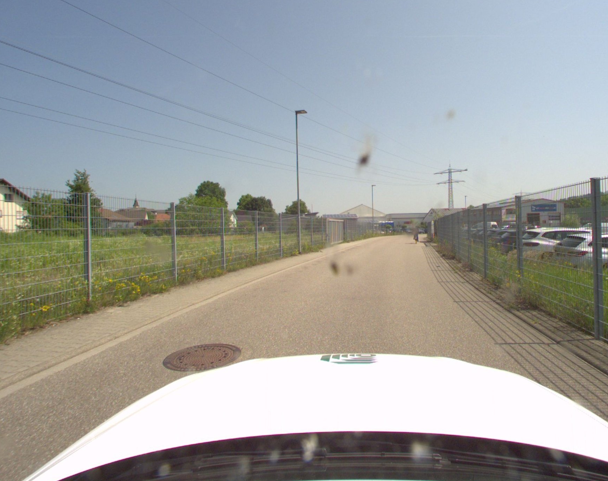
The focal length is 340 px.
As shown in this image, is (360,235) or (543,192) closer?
(543,192)

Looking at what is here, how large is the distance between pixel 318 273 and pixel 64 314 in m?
6.77

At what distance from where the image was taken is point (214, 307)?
21.9 feet

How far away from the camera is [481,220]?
9.15 meters

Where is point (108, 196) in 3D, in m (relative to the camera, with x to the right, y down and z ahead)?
(-3.64, -0.84, 6.88)

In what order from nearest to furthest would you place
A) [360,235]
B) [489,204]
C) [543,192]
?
[543,192], [489,204], [360,235]

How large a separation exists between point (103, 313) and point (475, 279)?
28.4ft

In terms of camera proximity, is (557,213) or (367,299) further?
(367,299)

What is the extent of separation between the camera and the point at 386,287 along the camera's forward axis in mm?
8229

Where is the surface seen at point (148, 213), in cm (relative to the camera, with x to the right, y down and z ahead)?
(-347, -61, 820)

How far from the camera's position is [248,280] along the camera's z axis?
32.7 ft

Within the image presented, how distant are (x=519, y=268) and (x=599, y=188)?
2.84 m

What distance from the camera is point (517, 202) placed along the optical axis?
6407 mm

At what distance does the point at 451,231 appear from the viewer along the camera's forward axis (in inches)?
631

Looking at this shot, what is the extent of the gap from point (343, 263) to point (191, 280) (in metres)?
6.20

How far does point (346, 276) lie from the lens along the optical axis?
1013 cm

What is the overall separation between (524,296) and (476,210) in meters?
4.46

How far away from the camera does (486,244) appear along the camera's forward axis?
8.83 m

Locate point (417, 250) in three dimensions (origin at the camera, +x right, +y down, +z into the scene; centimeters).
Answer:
(719, 61, 2063)

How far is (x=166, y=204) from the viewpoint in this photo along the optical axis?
8.70 meters

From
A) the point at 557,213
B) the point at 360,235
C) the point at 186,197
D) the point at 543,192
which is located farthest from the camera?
the point at 186,197

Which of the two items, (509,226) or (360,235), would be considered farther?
(360,235)

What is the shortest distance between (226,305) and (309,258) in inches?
351
